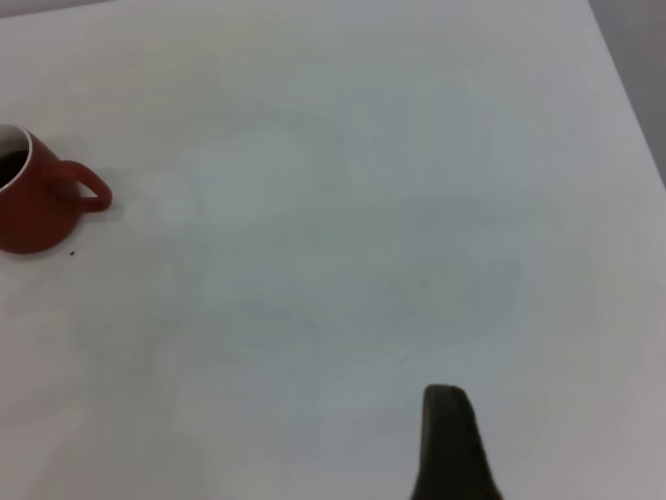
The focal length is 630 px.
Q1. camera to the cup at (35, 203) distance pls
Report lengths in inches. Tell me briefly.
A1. Close to 20 inches.

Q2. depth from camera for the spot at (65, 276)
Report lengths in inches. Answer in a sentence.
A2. The camera is 21 inches from the spot at (65, 276).

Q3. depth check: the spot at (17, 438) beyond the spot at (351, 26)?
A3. no

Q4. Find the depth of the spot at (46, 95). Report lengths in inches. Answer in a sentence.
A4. Its depth is about 25 inches.

